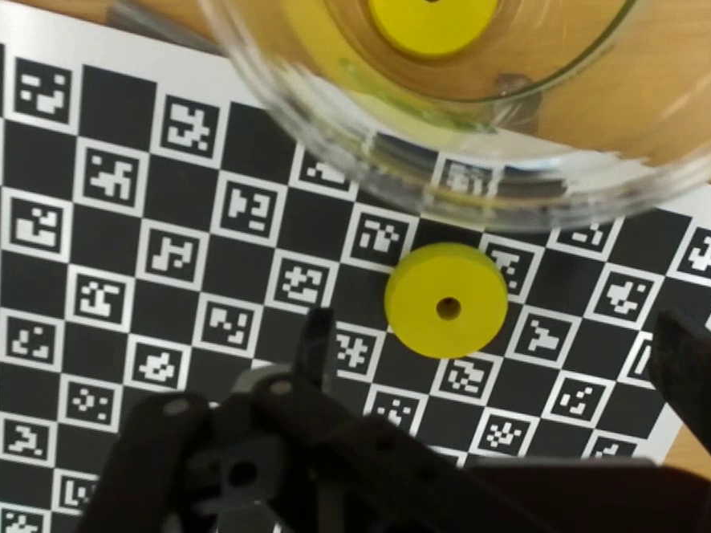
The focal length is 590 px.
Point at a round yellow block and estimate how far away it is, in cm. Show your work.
Pixel: (444, 299)
Edges: (384, 301), (507, 301)
Size in pixels = 507 - 384 = 123 px
Actual size ~ 3.6 cm
Depth = focal length * actual size / size in pixels = 590 * 3.6 / 123 = 17.3 cm
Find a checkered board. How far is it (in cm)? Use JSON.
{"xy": [116, 234], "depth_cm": 17.6}
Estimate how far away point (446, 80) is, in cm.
17.7
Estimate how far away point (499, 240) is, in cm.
17.9
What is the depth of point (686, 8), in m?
0.177
